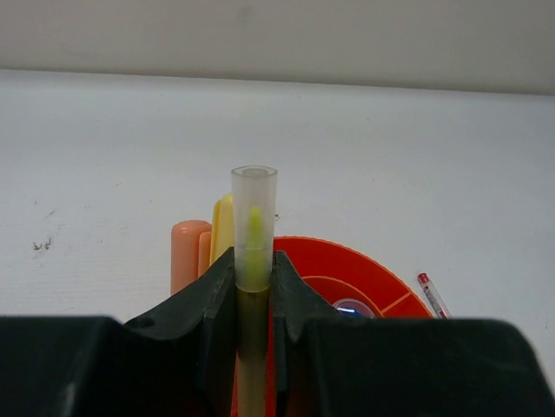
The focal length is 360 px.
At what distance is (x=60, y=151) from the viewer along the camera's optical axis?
1.192 ft

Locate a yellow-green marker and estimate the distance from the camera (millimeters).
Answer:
(254, 230), 111 millimeters

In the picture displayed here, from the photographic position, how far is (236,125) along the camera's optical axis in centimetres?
44.5

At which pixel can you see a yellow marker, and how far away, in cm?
(223, 224), 15.4 cm

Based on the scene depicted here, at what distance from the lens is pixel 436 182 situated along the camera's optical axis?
432 mm

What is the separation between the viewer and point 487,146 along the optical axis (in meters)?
0.510

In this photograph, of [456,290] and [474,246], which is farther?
[474,246]

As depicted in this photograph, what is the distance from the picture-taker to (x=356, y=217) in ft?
1.213

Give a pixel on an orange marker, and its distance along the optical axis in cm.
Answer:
(188, 254), 16.1 cm

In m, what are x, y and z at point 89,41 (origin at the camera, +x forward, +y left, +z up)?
(0.441, 0.236, 0.209)

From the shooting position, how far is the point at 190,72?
1.637 ft

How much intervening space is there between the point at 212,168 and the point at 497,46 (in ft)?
1.648

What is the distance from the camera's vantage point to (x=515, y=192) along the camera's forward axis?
0.446 metres

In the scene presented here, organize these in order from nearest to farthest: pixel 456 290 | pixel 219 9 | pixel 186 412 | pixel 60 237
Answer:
pixel 186 412, pixel 60 237, pixel 456 290, pixel 219 9

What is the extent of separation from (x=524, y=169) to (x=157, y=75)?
0.514m

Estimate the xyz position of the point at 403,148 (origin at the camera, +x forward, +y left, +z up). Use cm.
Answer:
(47.0, -16.3, 7.7)

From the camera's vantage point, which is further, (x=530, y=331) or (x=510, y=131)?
(x=510, y=131)

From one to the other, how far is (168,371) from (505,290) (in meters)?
0.370

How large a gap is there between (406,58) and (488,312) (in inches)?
15.75

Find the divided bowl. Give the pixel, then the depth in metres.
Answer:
(345, 263), 0.217 metres

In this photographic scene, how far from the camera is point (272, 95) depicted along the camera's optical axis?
1.657ft
